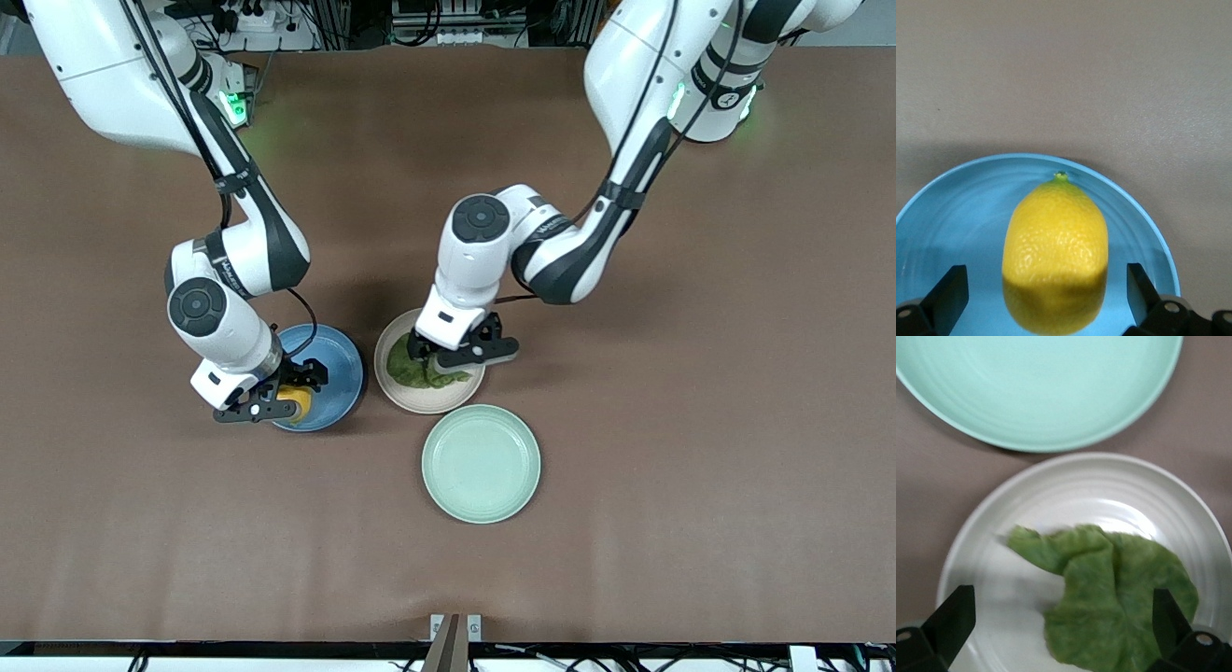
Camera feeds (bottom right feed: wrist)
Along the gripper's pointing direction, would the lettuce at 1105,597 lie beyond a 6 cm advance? No.
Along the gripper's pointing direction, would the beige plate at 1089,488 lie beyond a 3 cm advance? Yes.
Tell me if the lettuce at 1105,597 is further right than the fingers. Yes.
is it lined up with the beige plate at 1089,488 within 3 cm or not No.
